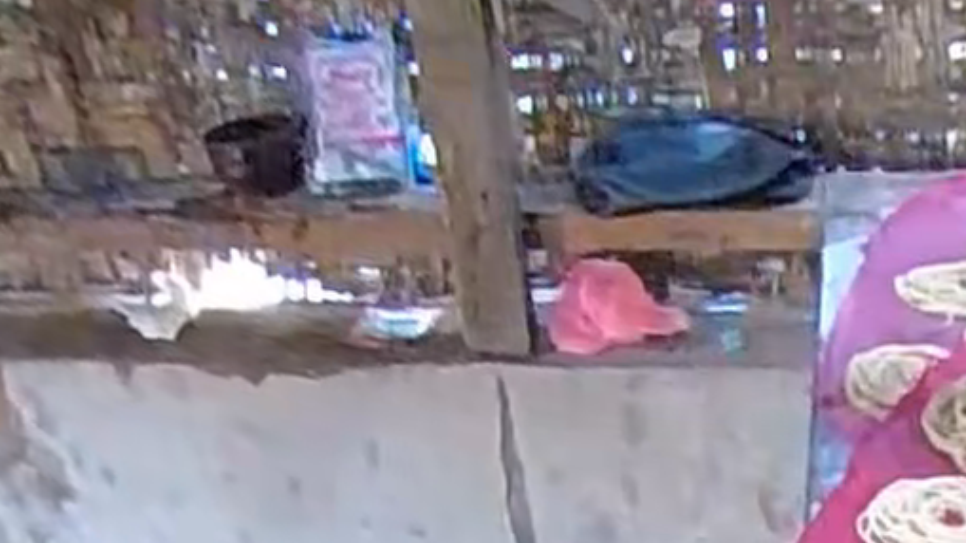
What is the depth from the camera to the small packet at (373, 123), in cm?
130.5
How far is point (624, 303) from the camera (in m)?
1.302
